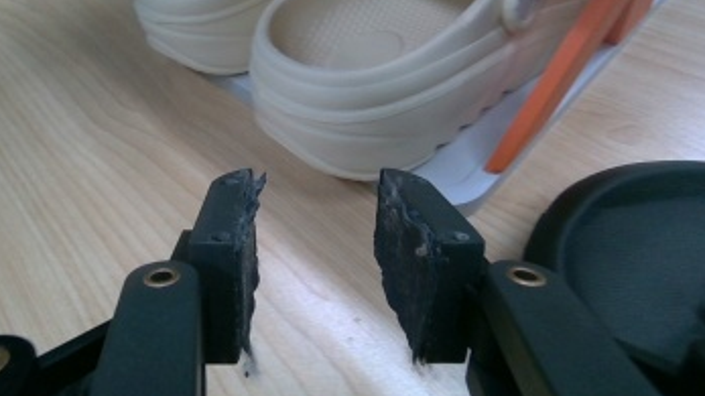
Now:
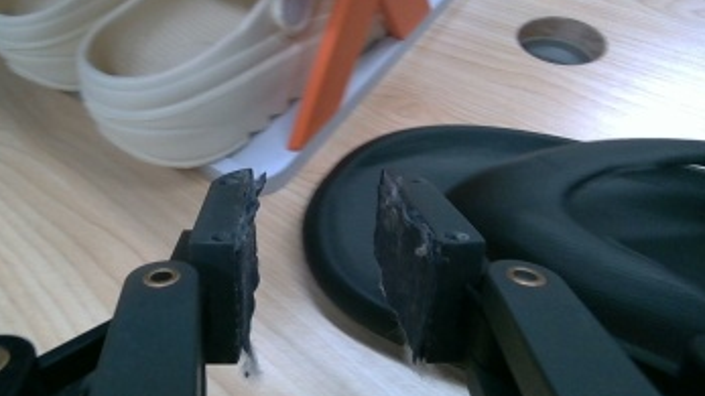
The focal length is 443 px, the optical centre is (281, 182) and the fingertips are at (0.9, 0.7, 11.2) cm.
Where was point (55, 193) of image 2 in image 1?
[196, 190]
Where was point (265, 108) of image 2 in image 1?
[462, 117]
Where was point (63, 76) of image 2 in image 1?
[212, 57]
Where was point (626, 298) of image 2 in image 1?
out of view
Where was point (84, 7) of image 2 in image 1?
out of view
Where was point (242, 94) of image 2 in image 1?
[451, 98]
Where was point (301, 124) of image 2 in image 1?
[512, 143]
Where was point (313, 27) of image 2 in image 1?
[536, 23]
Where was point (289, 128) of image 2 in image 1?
[490, 144]
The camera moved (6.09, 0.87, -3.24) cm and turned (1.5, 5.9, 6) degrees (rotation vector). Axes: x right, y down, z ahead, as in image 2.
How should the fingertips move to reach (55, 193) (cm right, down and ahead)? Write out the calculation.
Same point in image 1: (196, 190)
Lens distortion: small
With the camera's turn undone = (196, 190) rotated by (-1.5, -5.9, -6) degrees = (150, 213)
Parallax in x = 150 - 55 = 95 px
Pixels from centre = 150 - 281 = -131 px
Depth = (focal length * move right - pixels from centre * move ahead) / parallax = (443 * 6.09 - (-131) * (-3.24)) / 95 = (2697.87 - 424.44) / 95 = 2273.43 / 95 = 23.9 cm
Right of the camera = (x - centre x) * depth / focal length = (55 - 281) * 23.9 / 443 = -12.2 cm
Down from the camera = (y - centre y) * depth / focal length = (193 - 182) * 23.9 / 443 = 0.6 cm
Offset = (right, down, depth) - fingertips = (-12.2, 0.6, 23.9) - (0.9, 0.7, 11.2) = (-13.1, -0.1, 12.7) cm
Between the fingers? no
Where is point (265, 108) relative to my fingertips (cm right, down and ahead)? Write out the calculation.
Same point in image 1: (462, 117)
Lens distortion: small
With the camera's turn undone = (462, 117) rotated by (-1.5, -5.9, -6) degrees = (403, 115)
Parallax in x = 403 - 265 = 138 px
Pixels from centre = 403 - 281 = 122 px
Depth = (focal length * move right - pixels from centre * move ahead) / parallax = (443 * 6.09 - 122 * (-3.24)) / 138 = (2697.87 - (-395.28)) / 138 = 3093.15 / 138 = 22.4 cm
Right of the camera = (x - centre x) * depth / focal length = (265 - 281) * 22.4 / 443 = -0.8 cm
Down from the camera = (y - centre y) * depth / focal length = (108 - 182) * 22.4 / 443 = -3.7 cm
Offset = (right, down, depth) - fingertips = (-0.8, -3.7, 22.4) - (0.9, 0.7, 11.2) = (-1.7, -4.4, 11.2) cm
Between the fingers? no
